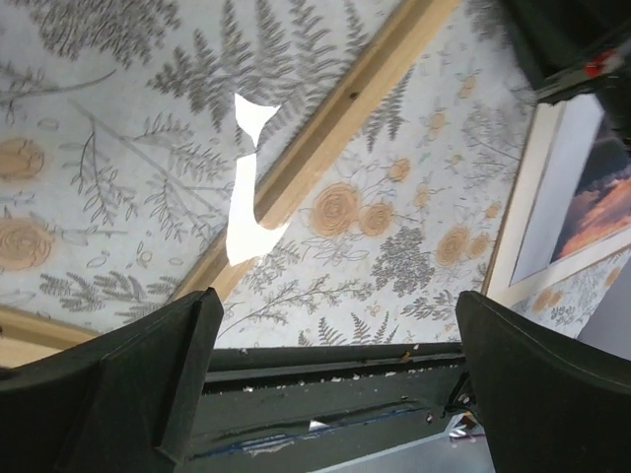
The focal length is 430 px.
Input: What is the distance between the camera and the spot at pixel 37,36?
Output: 16.9 cm, roughly.
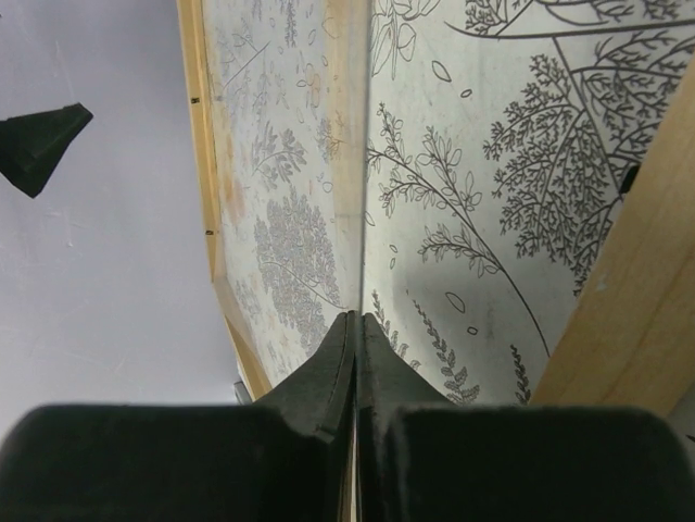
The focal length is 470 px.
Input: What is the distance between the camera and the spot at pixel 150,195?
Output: 52.7 cm, roughly.
